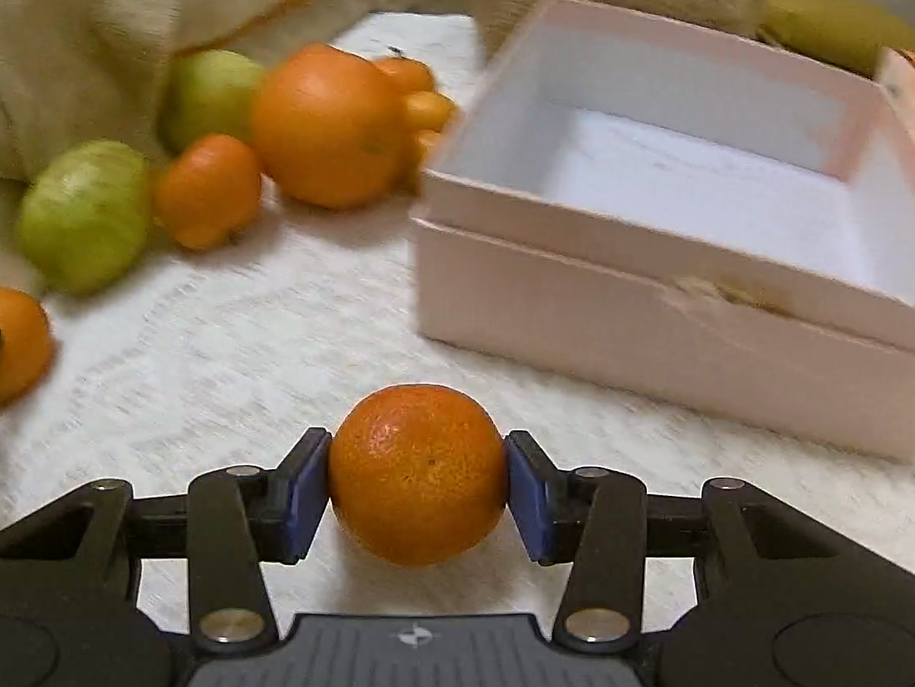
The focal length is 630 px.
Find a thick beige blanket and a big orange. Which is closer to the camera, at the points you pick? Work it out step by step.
Thick beige blanket: at (22, 26), depth ≈ 22.4 cm
Big orange: at (326, 117), depth ≈ 24.8 cm
Depths: 22.4 < 24.8
Answer: thick beige blanket
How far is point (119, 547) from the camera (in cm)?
7.2
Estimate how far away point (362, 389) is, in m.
0.212
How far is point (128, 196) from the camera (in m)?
0.240
